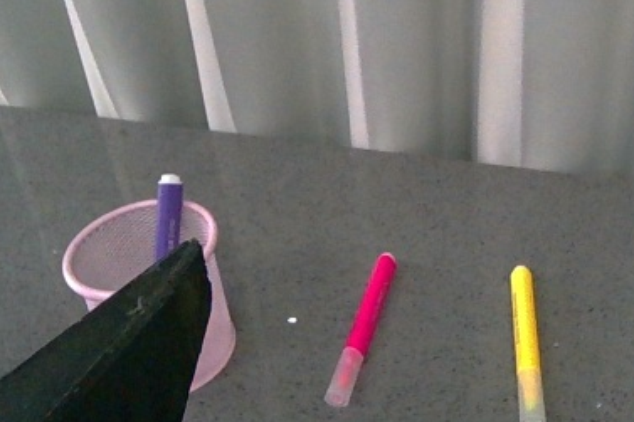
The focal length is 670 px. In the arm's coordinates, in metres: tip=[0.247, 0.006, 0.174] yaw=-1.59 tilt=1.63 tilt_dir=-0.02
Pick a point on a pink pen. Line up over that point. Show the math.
Pink pen: pixel (359, 340)
Where the gripper would land: below the image
Error right in the image ≈ -0.056 m
Error up in the image ≈ 0.261 m
Image right, in the arm's axes = (cos(yaw), sin(yaw)) = (cos(-1.59), sin(-1.59)) = (-0.019, -1.000)
Image up, in the arm's axes = (-sin(yaw), cos(yaw)) = (1.000, -0.019)
Move = error right * image right + error up * image up = -0.056 * (-0.019, -1.000) + 0.261 * (1.000, -0.019) = (0.262, 0.051) m
Target = tip + move = (0.247, 0.006) + (0.262, 0.051) = (0.509, 0.057) m
Distance to move = sqrt(0.262^2 + 0.051^2) = 0.267 m
Lined up before the move (within 0.02 m)? 0.267 >= 0.02, so no
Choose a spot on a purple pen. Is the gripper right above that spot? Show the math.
Purple pen: pixel (169, 207)
Where the gripper would land: below the image
Error right in the image ≈ -0.160 m
Error up in the image ≈ 0.249 m
Image right, in the arm's axes = (cos(yaw), sin(yaw)) = (cos(-1.59), sin(-1.59)) = (-0.019, -1.000)
Image up, in the arm's axes = (-sin(yaw), cos(yaw)) = (1.000, -0.019)
Move = error right * image right + error up * image up = -0.160 * (-0.019, -1.000) + 0.249 * (1.000, -0.019) = (0.252, 0.155) m
Target = tip + move = (0.247, 0.006) + (0.252, 0.155) = (0.499, 0.161) m
Distance to move = sqrt(0.252^2 + 0.155^2) = 0.296 m
Lined up (within 0.02 m)? 0.296 >= 0.02, so no
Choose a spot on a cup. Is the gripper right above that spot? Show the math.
Cup: pixel (111, 249)
Where the gripper would land: below the image
Error right in the image ≈ -0.212 m
Error up in the image ≈ 0.267 m
Image right, in the arm's axes = (cos(yaw), sin(yaw)) = (cos(-1.59), sin(-1.59)) = (-0.019, -1.000)
Image up, in the arm's axes = (-sin(yaw), cos(yaw)) = (1.000, -0.019)
Move = error right * image right + error up * image up = -0.212 * (-0.019, -1.000) + 0.267 * (1.000, -0.019) = (0.271, 0.207) m
Target = tip + move = (0.247, 0.006) + (0.271, 0.207) = (0.518, 0.213) m
Distance to move = sqrt(0.271^2 + 0.207^2) = 0.341 m
Lined up (within 0.02 m)? 0.341 >= 0.02, so no
